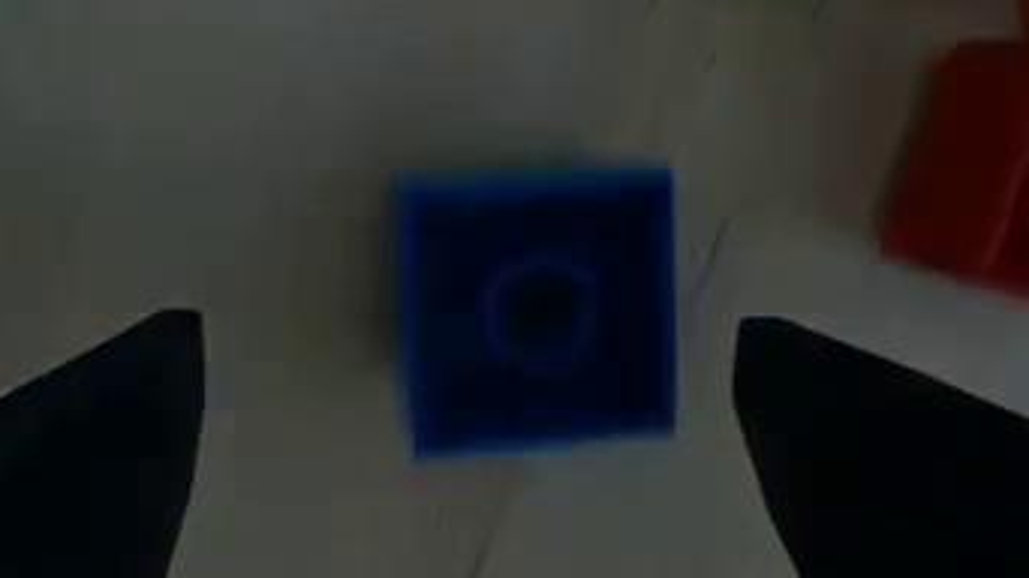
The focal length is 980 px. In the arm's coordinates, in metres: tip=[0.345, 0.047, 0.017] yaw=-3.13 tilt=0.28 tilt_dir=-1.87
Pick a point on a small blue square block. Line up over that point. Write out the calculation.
Small blue square block: at (537, 308)
Going straight down, the gripper lands at: (466, 331)
Gap right in the image ≈ 0.008 m
Gap up in the image ≈ 0.002 m
Image right, in the arm's axes = (cos(yaw), sin(yaw)) = (cos(-3.13), sin(-3.13)) = (-1.000, -0.012)
Image up, in the arm's axes = (-sin(yaw), cos(yaw)) = (0.012, -1.000)
Move = gap right × image right + gap up × image up = 0.008 × (-1.000, -0.012) + 0.002 × (0.012, -1.000) = (-0.008, -0.002) m
New position = tip + move = (0.345, 0.047) + (-0.008, -0.002) = (0.337, 0.045) m
Length of the move = √((-0.008)² + (-0.002)²) = 0.008 m
Lined up already (within 0.02 m)? 0.008 < 0.02, so yes
